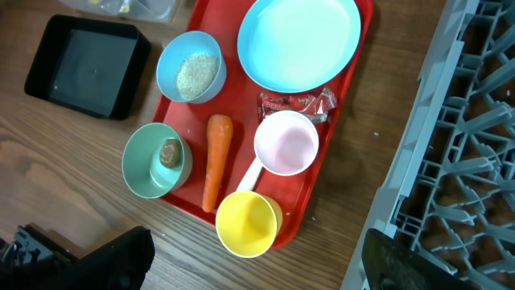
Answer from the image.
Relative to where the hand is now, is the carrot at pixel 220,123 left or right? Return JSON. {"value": "left"}
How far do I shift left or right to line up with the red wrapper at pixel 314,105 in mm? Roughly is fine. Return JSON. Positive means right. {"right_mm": 79}
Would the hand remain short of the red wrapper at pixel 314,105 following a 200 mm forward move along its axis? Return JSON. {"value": true}
